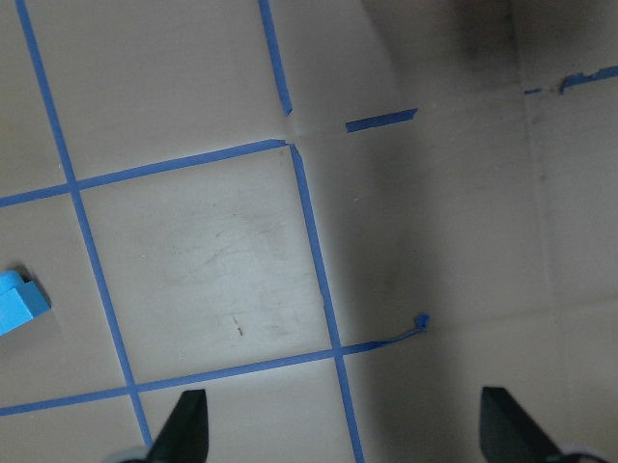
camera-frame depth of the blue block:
18.2 inches
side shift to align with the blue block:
Left by 12.4 inches
